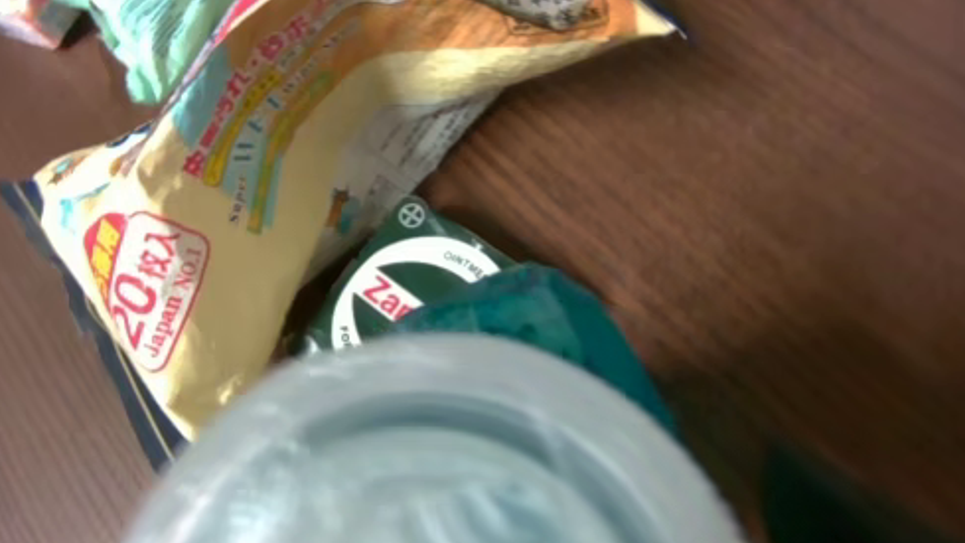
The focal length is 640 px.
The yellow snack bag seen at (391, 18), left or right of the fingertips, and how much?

Left: 0.028 meters.

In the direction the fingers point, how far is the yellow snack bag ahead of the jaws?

0.112 meters.

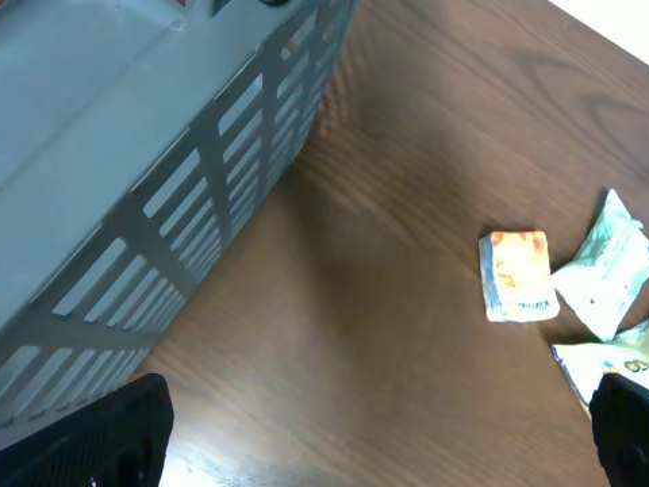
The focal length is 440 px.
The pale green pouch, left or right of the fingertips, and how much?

Right: 0.190 meters.

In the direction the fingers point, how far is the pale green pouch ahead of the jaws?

0.251 meters.

